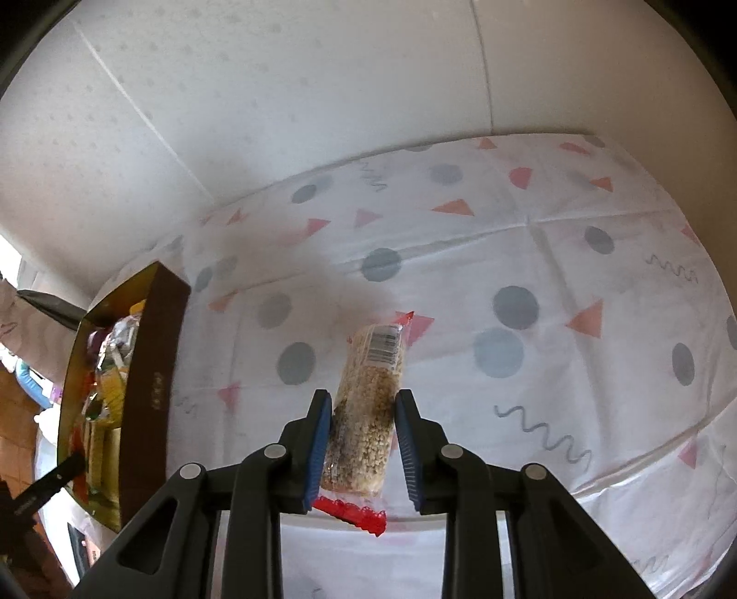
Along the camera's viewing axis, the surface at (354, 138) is 285 millimetres out.
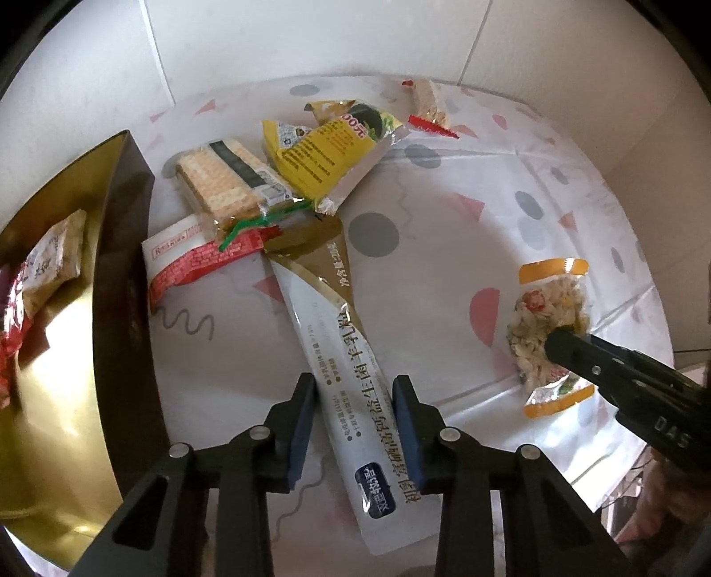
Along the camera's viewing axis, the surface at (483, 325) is 141 millimetres out.
